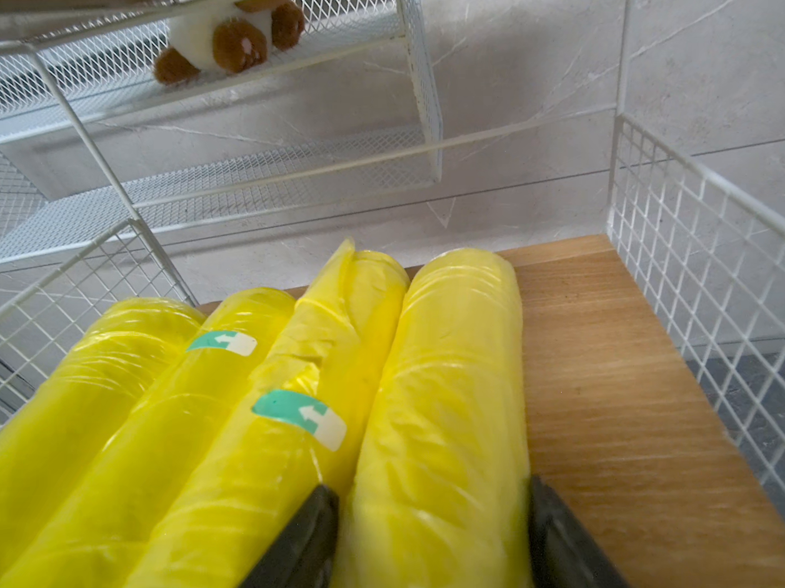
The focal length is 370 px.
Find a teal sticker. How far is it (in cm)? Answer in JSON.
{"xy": [295, 408], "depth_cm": 11.1}
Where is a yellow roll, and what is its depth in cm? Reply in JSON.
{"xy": [88, 406], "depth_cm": 14.5}
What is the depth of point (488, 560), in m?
0.07
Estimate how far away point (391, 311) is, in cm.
15.5
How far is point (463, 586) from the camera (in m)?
0.07
